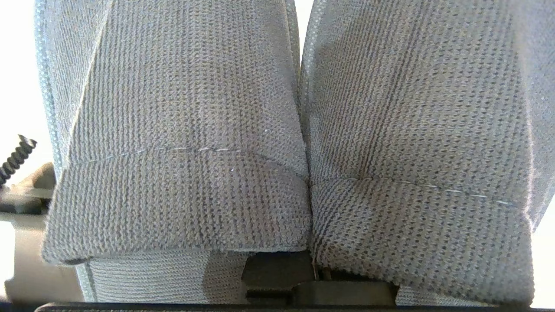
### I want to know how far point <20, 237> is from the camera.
It's 28.7 centimetres away.

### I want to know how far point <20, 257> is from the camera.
It's 29.3 centimetres away.

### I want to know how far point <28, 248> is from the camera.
It's 29.1 centimetres away.

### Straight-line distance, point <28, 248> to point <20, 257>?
They're about 1.5 centimetres apart.

